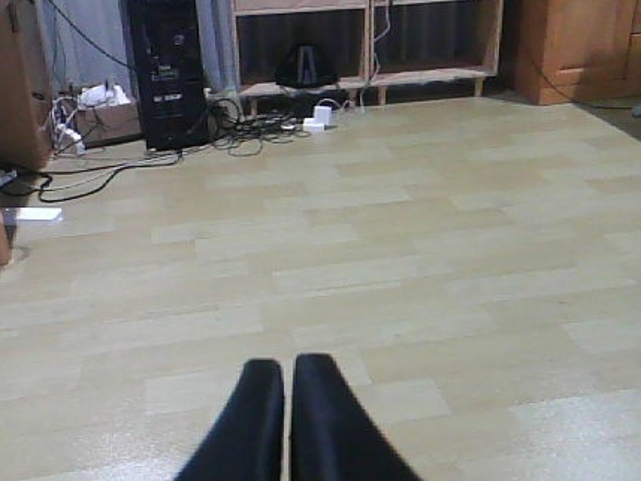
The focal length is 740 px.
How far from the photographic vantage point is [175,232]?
221.3 cm

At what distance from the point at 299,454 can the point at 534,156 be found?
2.758 metres

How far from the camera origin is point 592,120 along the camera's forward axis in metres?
3.051

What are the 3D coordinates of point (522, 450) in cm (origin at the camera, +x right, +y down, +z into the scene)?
(37.2, 38.8, 138.7)

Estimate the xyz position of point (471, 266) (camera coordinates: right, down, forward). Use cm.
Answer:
(40.7, 7.1, 199.6)

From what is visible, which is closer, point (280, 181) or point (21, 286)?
point (21, 286)

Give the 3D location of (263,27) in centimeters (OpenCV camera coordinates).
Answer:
(-24.3, -92.4, 316.3)

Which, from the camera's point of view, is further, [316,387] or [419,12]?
[419,12]

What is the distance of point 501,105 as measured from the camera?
10.724 feet

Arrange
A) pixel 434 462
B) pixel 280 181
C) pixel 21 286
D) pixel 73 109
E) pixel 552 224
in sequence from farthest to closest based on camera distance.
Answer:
pixel 73 109
pixel 280 181
pixel 552 224
pixel 21 286
pixel 434 462

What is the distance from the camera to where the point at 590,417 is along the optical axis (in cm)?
146.5

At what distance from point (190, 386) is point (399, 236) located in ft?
2.792

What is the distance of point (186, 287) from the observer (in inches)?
75.47

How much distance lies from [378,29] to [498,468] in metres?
2.218

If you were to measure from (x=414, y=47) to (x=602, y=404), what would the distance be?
2.205 metres

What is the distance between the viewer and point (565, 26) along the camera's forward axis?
3024 mm

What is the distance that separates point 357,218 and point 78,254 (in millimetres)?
841

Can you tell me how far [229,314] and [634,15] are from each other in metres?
2.251

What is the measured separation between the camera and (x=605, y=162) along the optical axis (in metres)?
2.646

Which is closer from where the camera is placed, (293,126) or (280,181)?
(280,181)

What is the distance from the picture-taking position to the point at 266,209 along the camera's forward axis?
234.7 centimetres

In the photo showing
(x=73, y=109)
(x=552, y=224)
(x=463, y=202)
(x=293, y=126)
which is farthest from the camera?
(x=293, y=126)

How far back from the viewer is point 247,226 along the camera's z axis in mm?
2236
